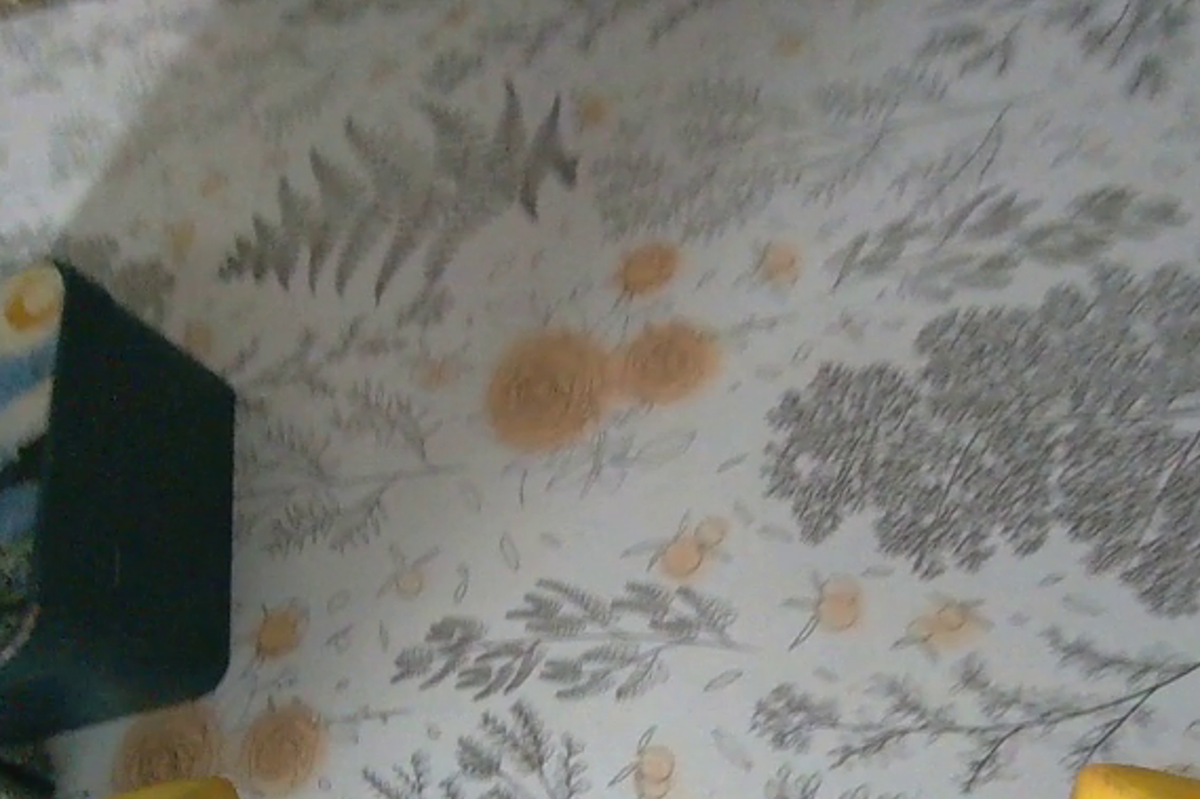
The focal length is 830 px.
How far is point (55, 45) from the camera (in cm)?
42.6
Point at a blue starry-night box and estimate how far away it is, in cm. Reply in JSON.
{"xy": [100, 433], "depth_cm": 22.8}
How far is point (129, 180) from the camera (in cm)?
37.3
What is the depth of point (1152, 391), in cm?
23.3
